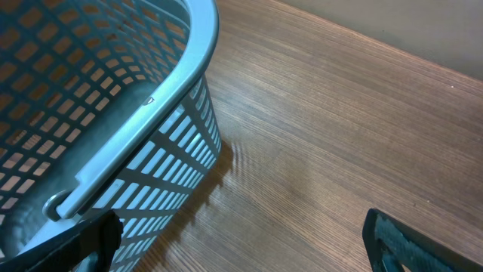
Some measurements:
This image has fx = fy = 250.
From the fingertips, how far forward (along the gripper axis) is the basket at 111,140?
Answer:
Roughly 0.057 meters.
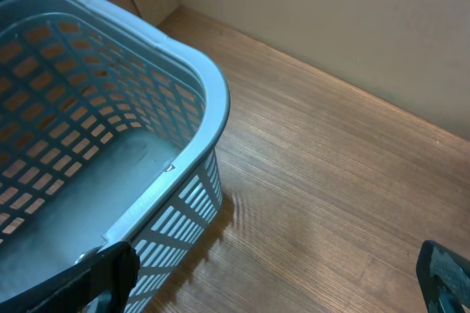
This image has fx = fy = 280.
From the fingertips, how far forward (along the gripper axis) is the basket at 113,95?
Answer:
Roughly 0.347 meters.
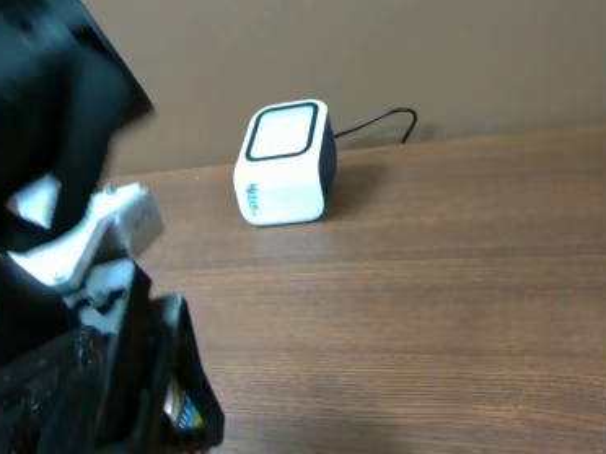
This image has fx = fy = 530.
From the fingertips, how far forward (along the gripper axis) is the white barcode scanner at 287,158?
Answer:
Roughly 0.401 meters.
